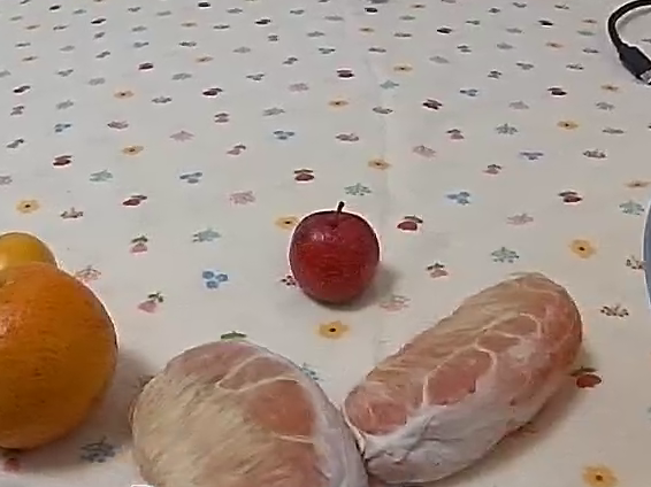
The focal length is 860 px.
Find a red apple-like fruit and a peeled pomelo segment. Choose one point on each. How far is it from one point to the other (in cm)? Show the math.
Red apple-like fruit: at (330, 246), depth ≈ 22.6 cm
Peeled pomelo segment: at (254, 464), depth ≈ 13.7 cm
Difference across the image ≈ 4.4 cm
Depth difference = 22.6 − 13.7 = 8.9 cm
Total distance = √(difference across the image² + depth difference²) = √(4.4² + 8.9²) = 9.9 cm
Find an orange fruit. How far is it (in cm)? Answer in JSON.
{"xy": [24, 360], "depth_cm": 17.9}
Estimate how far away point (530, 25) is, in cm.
40.2
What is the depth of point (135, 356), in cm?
22.0
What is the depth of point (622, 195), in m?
0.268
